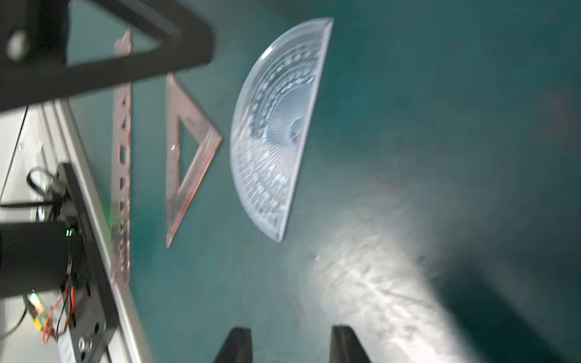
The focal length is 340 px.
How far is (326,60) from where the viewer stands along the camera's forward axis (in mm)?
157

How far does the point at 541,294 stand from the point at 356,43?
10.9 cm

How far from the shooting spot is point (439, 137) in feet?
0.412

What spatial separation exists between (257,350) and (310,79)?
5.66 inches

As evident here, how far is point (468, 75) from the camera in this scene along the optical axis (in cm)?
11.8

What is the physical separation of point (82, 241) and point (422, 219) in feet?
1.077

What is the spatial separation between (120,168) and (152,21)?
0.733ft

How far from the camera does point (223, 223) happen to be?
0.212 m

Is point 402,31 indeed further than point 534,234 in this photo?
Yes

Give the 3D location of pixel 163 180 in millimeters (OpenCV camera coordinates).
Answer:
(-101, -1, 266)

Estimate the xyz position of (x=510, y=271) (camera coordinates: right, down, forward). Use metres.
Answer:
(0.073, 0.028, 0.119)

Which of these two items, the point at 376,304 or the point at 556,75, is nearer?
the point at 556,75

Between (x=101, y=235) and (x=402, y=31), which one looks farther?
(x=101, y=235)

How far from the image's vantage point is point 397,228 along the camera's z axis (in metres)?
0.143

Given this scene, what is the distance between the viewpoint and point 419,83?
129mm

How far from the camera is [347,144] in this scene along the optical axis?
0.152 meters

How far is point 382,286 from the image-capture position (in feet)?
0.500

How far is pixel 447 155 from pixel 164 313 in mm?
237

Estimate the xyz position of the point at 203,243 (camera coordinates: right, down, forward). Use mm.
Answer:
(-59, 38, 228)

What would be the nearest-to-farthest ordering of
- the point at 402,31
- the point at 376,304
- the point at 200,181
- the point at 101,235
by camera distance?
1. the point at 402,31
2. the point at 376,304
3. the point at 200,181
4. the point at 101,235

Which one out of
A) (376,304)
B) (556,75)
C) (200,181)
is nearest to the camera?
(556,75)

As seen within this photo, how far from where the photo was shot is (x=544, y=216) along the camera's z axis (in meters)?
0.108

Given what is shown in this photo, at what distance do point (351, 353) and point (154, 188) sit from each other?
0.775 ft
